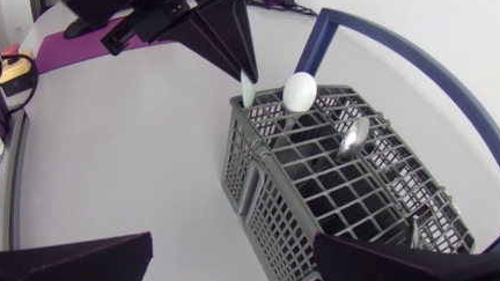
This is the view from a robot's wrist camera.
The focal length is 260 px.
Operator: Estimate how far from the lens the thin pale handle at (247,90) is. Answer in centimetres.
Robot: 19.9 cm
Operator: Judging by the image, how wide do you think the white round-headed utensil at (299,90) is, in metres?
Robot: 0.028 m
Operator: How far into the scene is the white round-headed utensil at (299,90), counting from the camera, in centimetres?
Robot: 20.2 cm
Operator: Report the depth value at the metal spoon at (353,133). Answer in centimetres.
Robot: 16.7 cm
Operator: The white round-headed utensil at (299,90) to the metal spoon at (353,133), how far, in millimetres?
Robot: 60 mm
